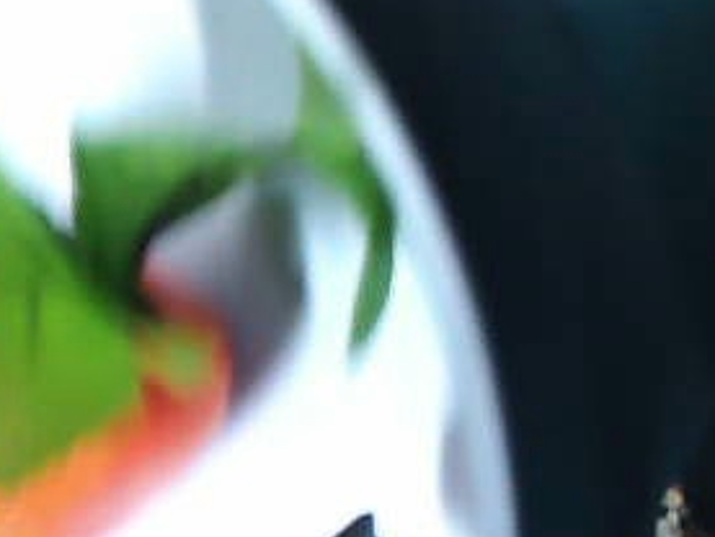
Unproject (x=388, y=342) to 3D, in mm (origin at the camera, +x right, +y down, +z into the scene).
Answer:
(4, 9, 145)

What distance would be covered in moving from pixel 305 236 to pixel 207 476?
3.9cm

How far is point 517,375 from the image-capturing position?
141mm

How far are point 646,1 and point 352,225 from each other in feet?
0.14

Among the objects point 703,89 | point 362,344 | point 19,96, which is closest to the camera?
point 703,89

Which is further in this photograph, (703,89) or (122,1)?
(122,1)

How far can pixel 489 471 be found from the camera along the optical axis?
0.12 m

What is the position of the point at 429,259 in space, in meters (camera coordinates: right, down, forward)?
(0.007, -0.001, 0.121)

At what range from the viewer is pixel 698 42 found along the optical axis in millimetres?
123

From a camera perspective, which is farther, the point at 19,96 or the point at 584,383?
the point at 19,96

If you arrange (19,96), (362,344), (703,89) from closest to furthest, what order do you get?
1. (703,89)
2. (362,344)
3. (19,96)

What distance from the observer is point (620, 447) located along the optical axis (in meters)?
0.13

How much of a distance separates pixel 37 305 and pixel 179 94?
0.05 m

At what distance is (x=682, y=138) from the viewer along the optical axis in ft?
0.41

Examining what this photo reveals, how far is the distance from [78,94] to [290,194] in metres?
0.04

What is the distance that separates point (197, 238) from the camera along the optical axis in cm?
15.9

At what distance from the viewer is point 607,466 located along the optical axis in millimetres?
135

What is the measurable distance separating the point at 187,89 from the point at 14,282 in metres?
0.05

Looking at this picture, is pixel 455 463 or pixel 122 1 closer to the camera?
pixel 455 463

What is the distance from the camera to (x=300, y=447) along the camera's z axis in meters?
0.16

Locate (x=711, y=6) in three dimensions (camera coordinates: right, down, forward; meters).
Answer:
(0.037, -0.028, 0.121)

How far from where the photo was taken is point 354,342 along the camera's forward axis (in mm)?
147

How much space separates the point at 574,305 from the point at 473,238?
0.61 inches
